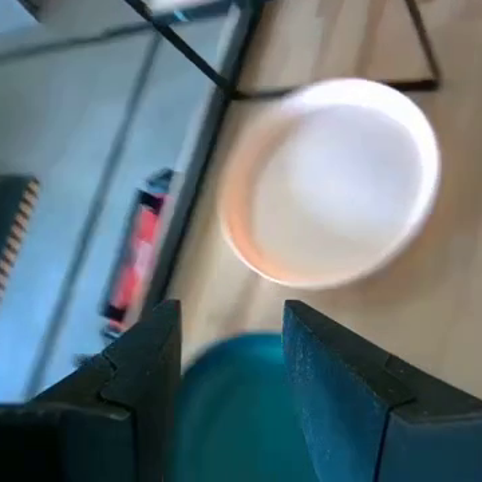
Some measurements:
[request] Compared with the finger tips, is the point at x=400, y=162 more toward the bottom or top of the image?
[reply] top
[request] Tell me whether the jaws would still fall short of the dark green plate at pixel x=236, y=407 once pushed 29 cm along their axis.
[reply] no
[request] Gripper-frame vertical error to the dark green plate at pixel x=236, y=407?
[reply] 20.1 cm down
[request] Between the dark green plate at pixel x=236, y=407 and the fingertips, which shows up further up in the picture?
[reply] the fingertips
